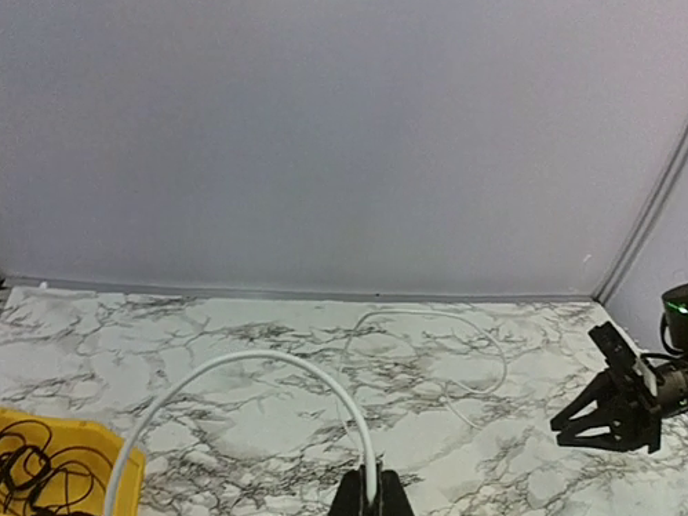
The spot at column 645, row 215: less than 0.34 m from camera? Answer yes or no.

no

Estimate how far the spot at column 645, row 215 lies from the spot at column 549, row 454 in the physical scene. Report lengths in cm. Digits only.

56.4

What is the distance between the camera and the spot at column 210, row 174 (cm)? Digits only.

59.6

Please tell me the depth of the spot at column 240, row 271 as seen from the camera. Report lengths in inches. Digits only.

27.5

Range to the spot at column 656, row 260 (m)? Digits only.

0.815

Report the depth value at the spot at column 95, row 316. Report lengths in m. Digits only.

0.588

